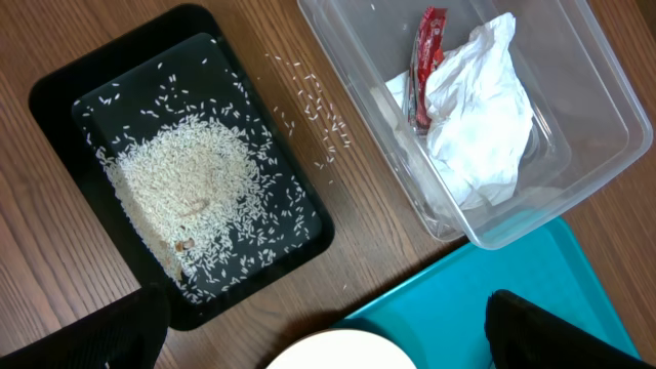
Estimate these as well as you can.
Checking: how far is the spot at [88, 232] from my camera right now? 0.340 metres.
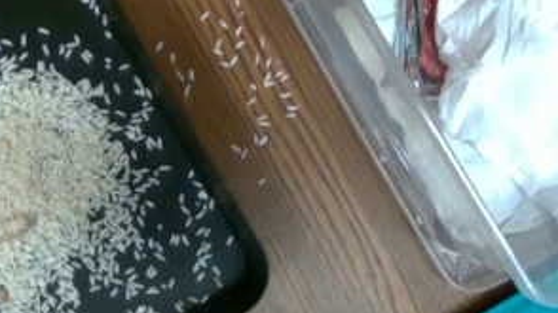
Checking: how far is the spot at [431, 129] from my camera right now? 0.276 metres.
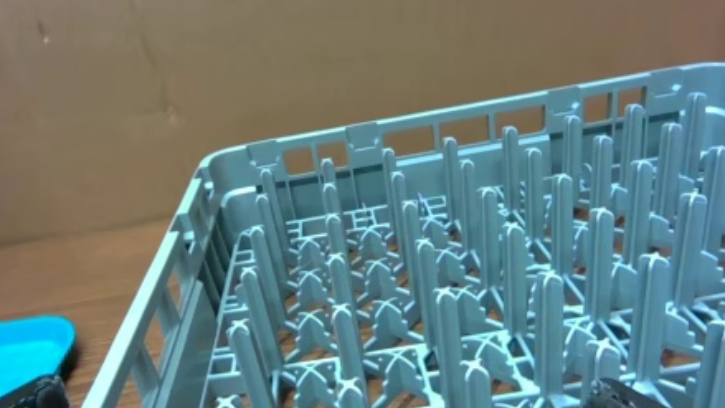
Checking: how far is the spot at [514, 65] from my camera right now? 0.584 metres.
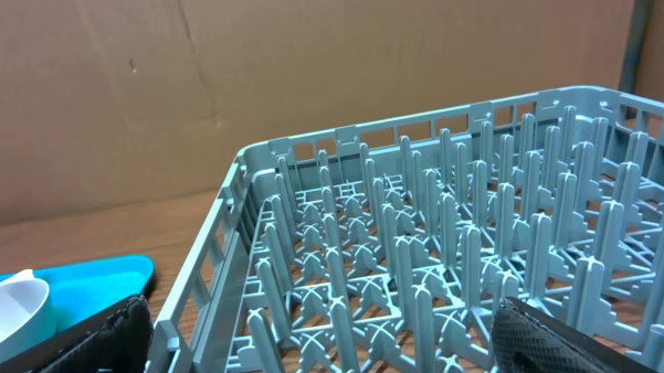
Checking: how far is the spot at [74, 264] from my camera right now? 0.449 metres.
